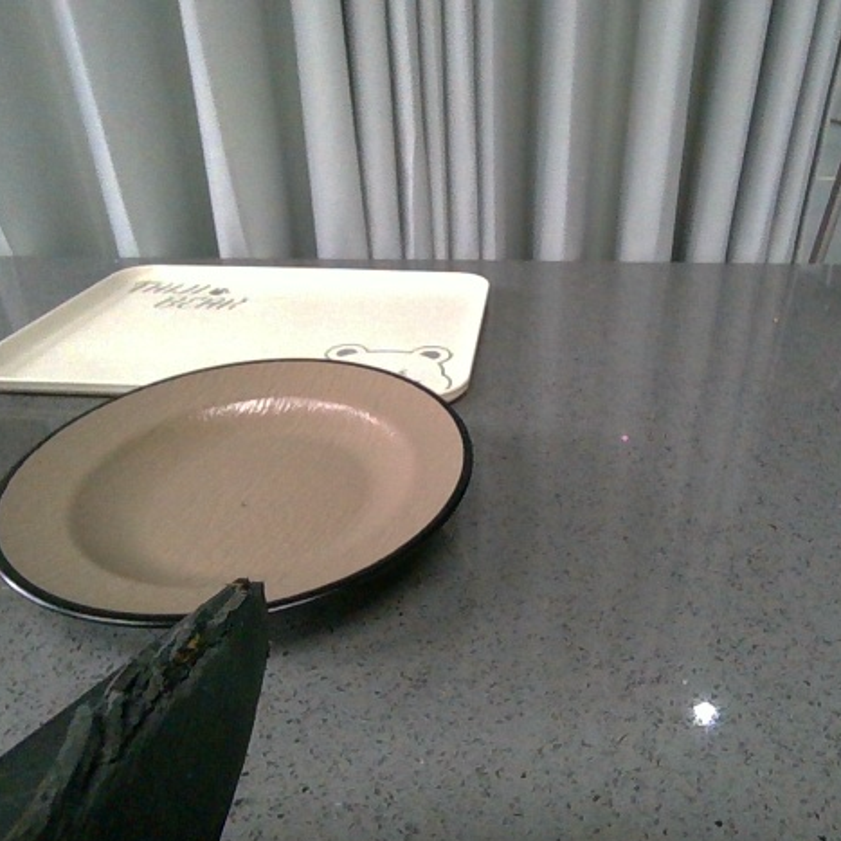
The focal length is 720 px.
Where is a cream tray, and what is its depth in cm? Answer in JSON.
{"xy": [235, 325], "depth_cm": 62.1}
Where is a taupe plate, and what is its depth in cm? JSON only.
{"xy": [217, 476], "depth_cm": 38.9}
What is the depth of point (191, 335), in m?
0.600
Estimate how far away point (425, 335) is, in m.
0.602
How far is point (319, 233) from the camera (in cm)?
79.0
